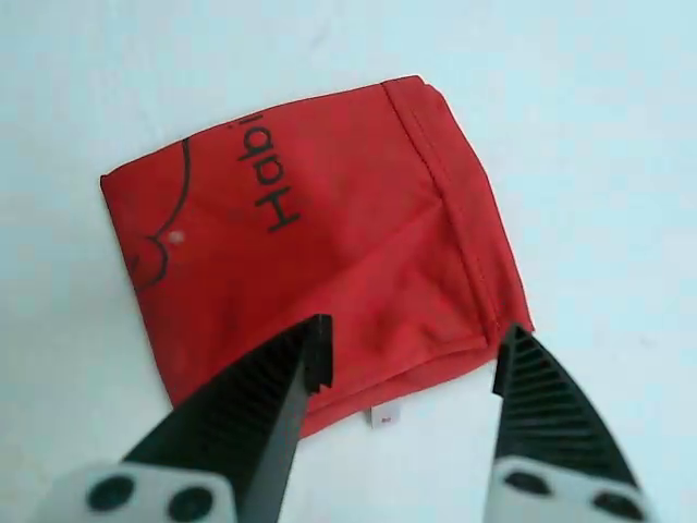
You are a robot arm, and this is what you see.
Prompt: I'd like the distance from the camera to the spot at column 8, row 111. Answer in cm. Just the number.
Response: 23.9

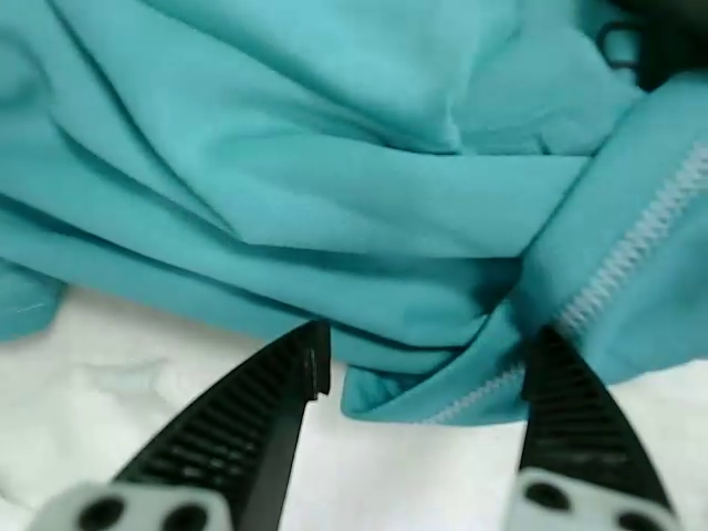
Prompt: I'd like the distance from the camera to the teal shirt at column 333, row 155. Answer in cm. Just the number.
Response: 12.6

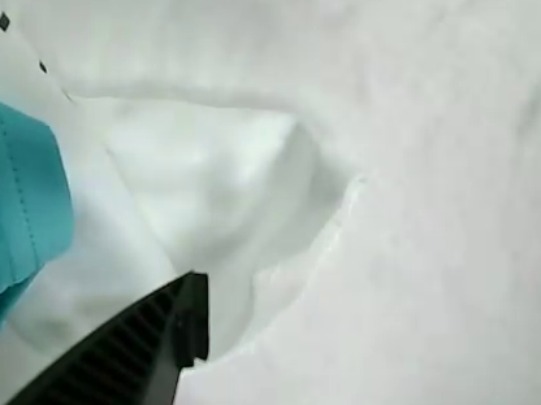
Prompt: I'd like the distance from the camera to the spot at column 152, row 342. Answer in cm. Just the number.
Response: 10.9

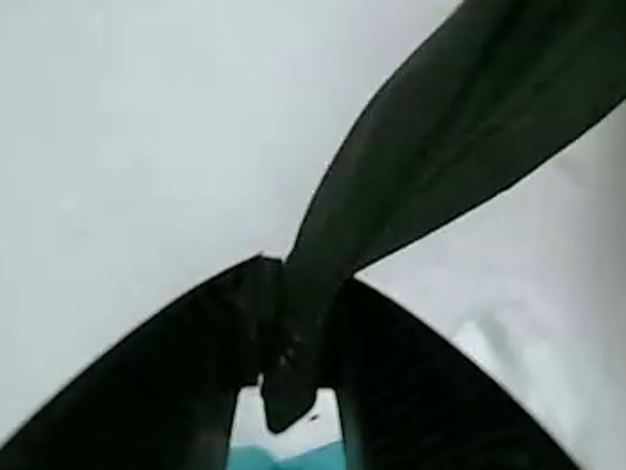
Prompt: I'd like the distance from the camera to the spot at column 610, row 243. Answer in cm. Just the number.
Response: 30.9

